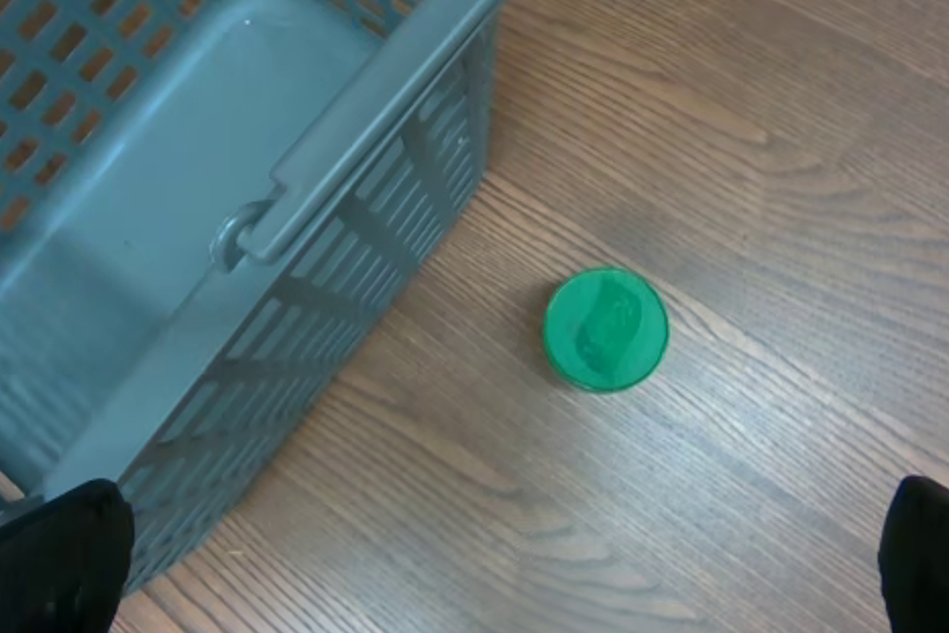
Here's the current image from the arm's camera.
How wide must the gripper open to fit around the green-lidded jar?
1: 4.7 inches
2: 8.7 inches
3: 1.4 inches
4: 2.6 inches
4
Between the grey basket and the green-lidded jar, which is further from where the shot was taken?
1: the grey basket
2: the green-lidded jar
1
